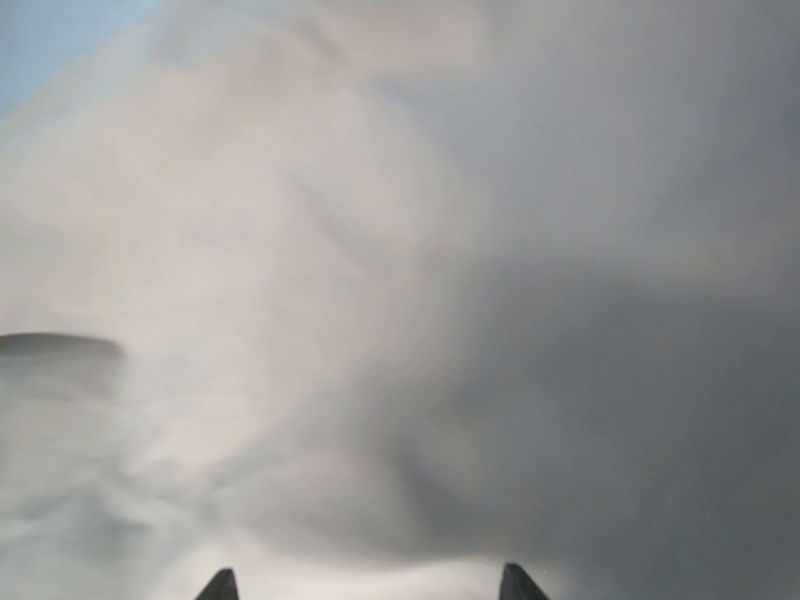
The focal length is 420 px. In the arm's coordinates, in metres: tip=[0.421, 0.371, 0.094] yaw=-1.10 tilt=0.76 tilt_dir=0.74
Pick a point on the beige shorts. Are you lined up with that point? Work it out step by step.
Beige shorts: pixel (207, 282)
Spot straight below the gripper: (401, 531)
Offset right in the picture: about -0.082 m
Offset up in the picture: about 0.098 m
Picture right, in the arm's axes = (cos(yaw), sin(yaw)) = (cos(-1.10), sin(-1.10)) = (0.454, -0.891)
Picture up, in the arm's axes = (-sin(yaw), cos(yaw)) = (0.891, 0.454)
Move = offset right * picture right + offset up * picture up = -0.082 * (0.454, -0.891) + 0.098 * (0.891, 0.454) = (0.050, 0.118) m
Target = tip + move = (0.421, 0.371) + (0.050, 0.118) = (0.471, 0.489) m
Distance to move = sqrt(0.050^2 + 0.118^2) = 0.128 m
Lined up (within 0.02 m)? 0.128 >= 0.02, so no
